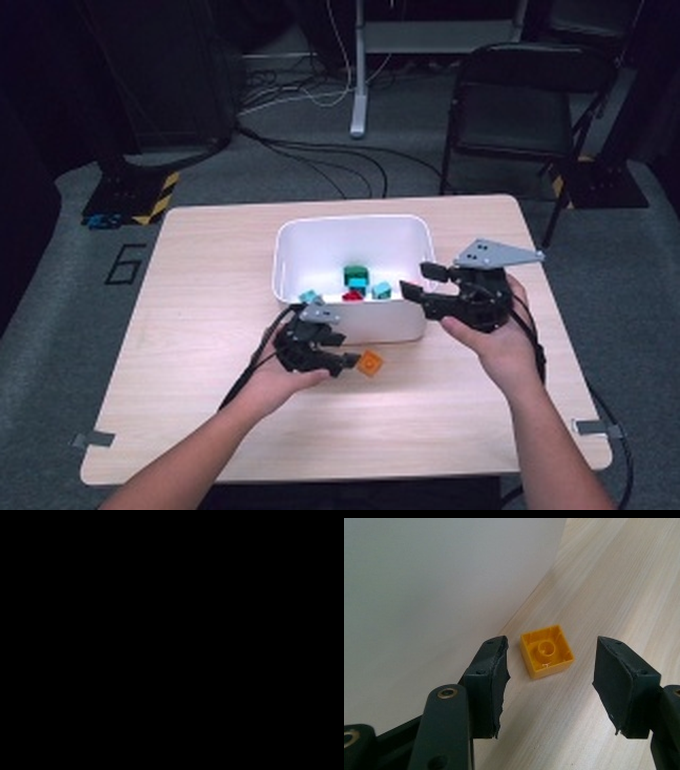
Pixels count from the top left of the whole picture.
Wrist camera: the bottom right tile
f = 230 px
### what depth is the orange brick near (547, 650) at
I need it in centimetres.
17.3 cm

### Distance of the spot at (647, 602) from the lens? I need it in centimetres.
21.6 cm

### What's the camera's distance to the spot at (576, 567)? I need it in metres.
0.233 m

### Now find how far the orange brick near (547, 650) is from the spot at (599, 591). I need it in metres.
0.095 m

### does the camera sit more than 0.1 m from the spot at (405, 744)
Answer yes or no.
No

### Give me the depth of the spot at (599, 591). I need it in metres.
0.220 m

